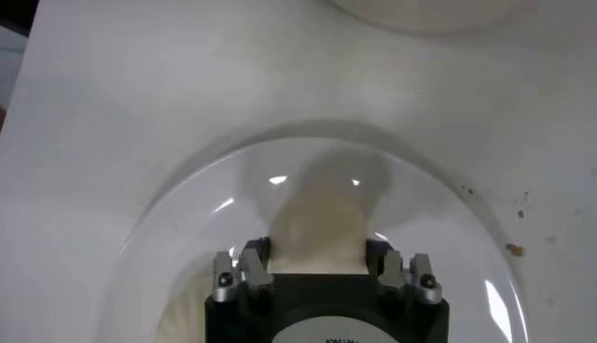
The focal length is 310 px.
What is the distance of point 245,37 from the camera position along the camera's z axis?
0.267 metres

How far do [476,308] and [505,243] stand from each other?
0.191 ft

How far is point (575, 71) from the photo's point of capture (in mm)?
260

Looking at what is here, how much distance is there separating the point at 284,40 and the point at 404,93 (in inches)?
4.48

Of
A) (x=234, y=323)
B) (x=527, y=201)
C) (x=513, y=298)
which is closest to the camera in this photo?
(x=234, y=323)

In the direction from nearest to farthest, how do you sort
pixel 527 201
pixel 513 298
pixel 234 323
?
pixel 234 323
pixel 513 298
pixel 527 201

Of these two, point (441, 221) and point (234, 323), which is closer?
point (234, 323)

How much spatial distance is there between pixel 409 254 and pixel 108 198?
25.1 centimetres

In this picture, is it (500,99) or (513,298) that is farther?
(500,99)

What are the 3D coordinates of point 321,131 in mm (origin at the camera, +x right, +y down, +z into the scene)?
(16, -34, 257)

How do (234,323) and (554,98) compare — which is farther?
(554,98)

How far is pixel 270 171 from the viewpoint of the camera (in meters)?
0.238

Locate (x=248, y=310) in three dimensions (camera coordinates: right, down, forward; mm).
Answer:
(-24, 62, 138)

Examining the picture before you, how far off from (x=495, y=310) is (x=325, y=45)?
253 mm

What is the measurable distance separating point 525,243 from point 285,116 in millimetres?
223

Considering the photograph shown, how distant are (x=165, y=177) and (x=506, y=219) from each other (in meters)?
0.284

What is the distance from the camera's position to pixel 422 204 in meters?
0.236

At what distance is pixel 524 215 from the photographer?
9.79 inches

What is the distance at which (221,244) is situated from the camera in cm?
24.1

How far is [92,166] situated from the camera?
0.846 feet

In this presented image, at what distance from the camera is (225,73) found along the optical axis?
10.41 inches

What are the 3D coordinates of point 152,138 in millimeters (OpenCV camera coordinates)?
(-128, -29, 259)

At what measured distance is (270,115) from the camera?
0.260 m
